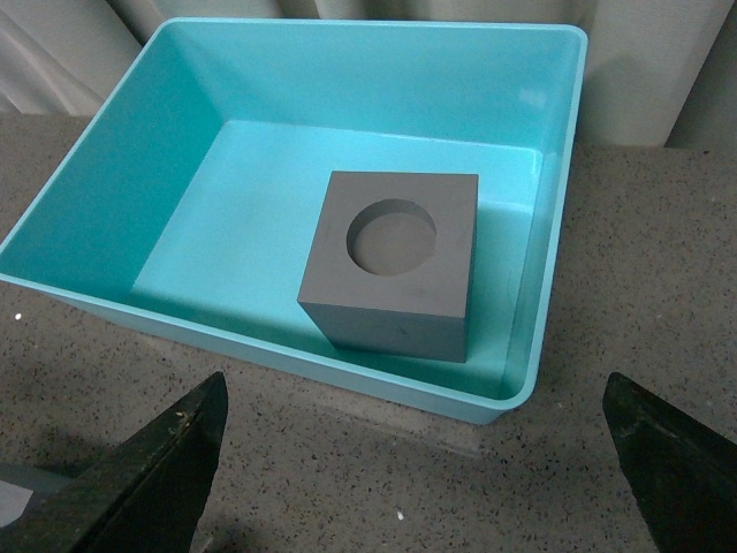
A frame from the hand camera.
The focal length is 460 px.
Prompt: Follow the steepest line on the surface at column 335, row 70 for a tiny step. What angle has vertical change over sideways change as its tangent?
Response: 88°

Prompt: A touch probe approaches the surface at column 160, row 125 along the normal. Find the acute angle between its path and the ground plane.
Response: 1°

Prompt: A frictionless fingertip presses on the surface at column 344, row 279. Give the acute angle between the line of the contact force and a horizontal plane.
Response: 90°

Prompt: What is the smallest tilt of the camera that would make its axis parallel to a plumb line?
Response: 30°

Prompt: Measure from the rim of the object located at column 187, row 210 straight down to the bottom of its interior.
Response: 10.0 cm

